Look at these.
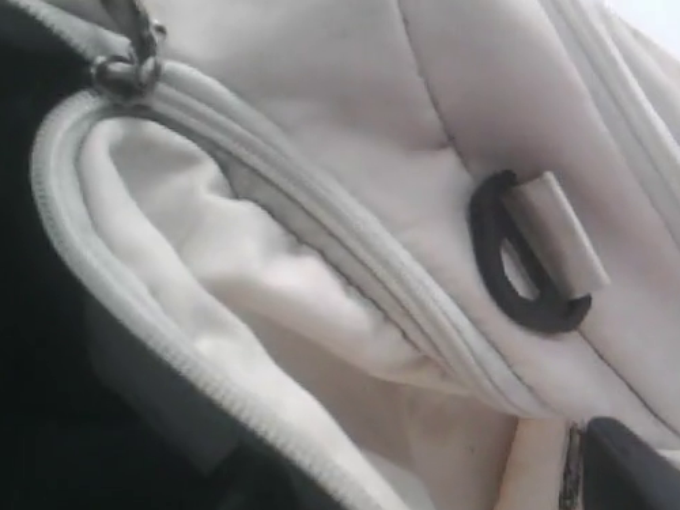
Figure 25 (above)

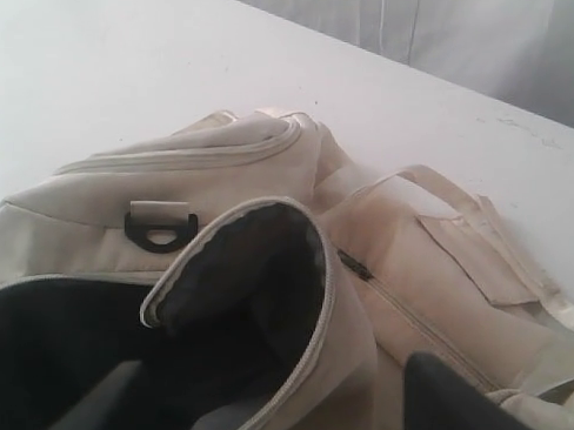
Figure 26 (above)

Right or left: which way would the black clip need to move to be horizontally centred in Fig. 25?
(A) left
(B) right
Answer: (A) left
